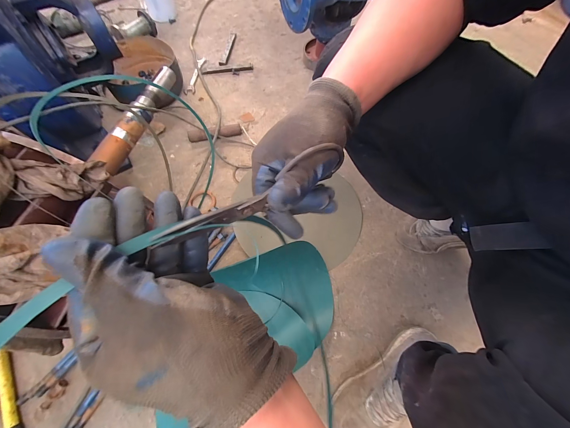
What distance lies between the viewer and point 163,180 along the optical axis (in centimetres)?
76.7

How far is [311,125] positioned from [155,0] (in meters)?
1.34

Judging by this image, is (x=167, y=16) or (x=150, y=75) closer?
(x=150, y=75)

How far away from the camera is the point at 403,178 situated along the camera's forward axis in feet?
1.48

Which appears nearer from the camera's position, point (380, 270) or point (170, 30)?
point (380, 270)

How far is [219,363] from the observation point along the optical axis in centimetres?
13.1

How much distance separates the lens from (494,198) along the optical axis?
0.32 metres

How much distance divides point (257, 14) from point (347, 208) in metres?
1.05

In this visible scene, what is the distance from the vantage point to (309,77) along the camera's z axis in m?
0.97

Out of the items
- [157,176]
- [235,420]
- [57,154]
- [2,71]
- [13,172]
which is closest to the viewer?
[235,420]

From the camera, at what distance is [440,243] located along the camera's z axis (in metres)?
0.62

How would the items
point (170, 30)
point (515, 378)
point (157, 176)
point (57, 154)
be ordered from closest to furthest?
point (515, 378)
point (57, 154)
point (157, 176)
point (170, 30)

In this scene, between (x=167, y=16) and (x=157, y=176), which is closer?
(x=157, y=176)

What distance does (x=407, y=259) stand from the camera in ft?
2.21

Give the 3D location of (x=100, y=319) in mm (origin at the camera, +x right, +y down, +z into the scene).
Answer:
(-98, 56, 128)

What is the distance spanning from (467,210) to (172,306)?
0.42 metres

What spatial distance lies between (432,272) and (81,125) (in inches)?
40.93

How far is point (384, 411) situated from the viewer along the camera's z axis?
1.531 feet

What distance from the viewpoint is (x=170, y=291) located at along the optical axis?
137 mm

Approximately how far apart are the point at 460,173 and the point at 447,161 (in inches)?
0.99

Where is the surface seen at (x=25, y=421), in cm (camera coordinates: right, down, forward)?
(-56.5, 45.1, 52.5)

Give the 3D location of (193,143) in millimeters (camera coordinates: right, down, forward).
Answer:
(-312, -242, 826)

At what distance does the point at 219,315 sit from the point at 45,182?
0.44m
